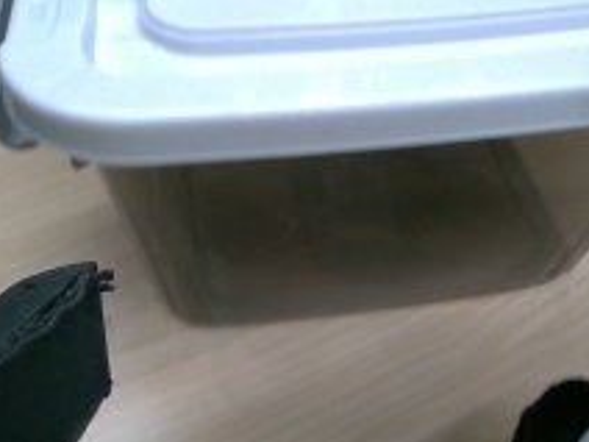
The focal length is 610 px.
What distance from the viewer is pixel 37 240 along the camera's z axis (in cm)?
29.1

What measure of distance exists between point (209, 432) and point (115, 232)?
4.47 inches

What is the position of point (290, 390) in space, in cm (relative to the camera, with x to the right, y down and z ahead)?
(-0.2, 6.9, 24.3)

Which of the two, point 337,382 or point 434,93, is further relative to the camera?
point 337,382

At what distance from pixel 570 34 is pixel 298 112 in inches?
3.66

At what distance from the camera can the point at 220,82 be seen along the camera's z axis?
15.6 centimetres

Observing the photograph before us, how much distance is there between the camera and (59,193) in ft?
1.020

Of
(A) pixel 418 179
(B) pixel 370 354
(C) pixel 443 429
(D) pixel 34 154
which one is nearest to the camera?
(A) pixel 418 179

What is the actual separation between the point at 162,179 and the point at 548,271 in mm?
178

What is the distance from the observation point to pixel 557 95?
6.19 inches

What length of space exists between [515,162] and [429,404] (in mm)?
104

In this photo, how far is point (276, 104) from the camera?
150mm

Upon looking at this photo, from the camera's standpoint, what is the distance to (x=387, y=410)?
0.237 meters

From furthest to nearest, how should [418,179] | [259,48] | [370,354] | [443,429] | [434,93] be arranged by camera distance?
[370,354]
[443,429]
[418,179]
[259,48]
[434,93]

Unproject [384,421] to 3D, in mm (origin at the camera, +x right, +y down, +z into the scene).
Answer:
(36, 80, 234)

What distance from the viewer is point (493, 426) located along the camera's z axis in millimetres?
233

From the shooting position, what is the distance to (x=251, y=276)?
228 mm

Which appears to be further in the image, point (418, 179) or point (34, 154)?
point (34, 154)

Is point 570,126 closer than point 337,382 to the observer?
Yes

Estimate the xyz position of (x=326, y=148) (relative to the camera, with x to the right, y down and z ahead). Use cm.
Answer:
(0.8, -1.8, 15.7)

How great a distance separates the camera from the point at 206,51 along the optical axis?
0.174m

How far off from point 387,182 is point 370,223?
2.2 cm

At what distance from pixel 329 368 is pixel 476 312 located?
72mm
